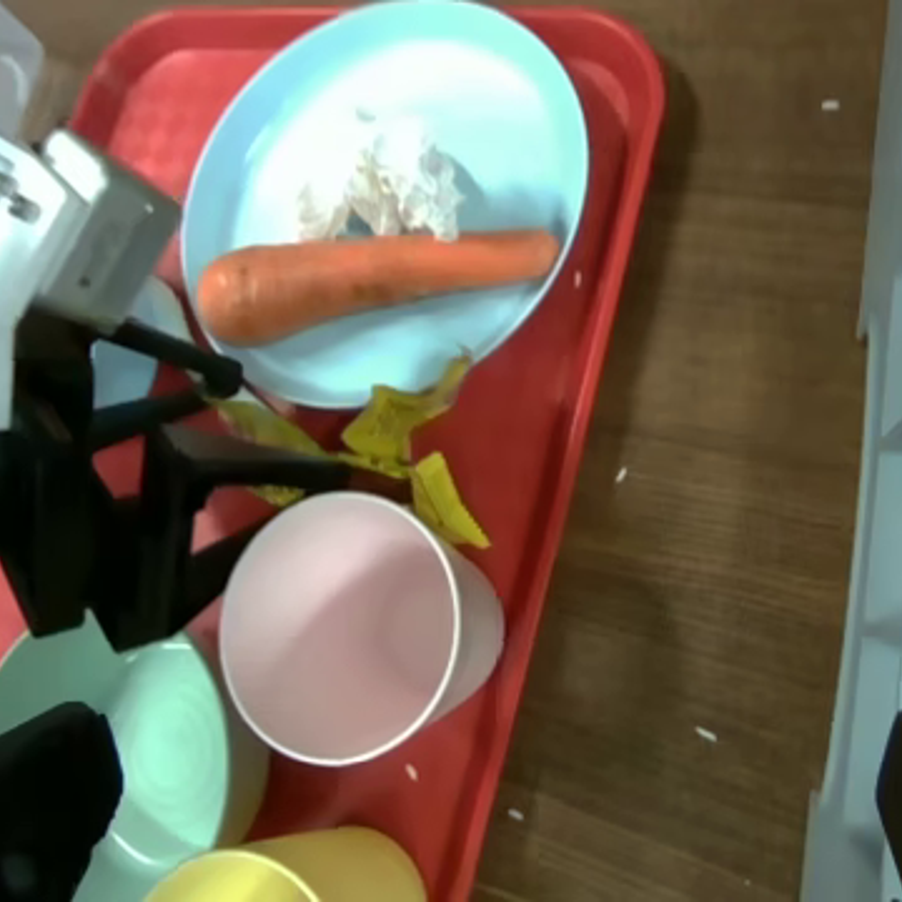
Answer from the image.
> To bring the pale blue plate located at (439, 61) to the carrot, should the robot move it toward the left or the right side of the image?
left
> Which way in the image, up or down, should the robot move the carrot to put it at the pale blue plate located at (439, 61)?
up
